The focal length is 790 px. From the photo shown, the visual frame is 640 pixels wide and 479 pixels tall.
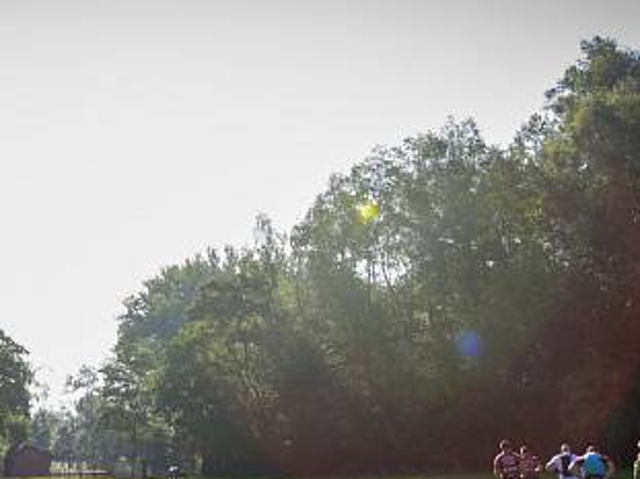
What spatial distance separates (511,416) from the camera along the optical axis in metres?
56.5

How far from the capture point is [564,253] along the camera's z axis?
54694 mm

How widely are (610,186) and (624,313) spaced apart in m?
7.92

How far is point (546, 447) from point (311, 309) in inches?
760

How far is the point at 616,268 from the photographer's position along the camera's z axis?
52588 millimetres

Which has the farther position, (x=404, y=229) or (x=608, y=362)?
(x=404, y=229)

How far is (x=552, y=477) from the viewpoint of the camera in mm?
42337

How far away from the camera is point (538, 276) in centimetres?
5388

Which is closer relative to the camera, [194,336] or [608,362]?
[608,362]

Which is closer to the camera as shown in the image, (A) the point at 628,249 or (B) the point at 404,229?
(A) the point at 628,249

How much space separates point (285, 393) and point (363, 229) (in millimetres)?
14273

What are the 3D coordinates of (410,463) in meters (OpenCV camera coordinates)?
(6.07, 16.12, 58.85)

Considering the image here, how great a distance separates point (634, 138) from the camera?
5129cm

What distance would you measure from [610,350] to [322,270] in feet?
68.7

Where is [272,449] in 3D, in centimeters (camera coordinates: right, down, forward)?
(-403, 1695, 6384)

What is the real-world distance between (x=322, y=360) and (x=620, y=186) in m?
23.7

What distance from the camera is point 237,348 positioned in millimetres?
68948

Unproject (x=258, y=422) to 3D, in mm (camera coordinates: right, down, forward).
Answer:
(-5229, 14954, 64358)

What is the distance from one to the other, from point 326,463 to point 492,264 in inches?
755

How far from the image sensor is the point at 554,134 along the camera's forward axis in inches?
2349

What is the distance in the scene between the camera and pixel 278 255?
234 ft
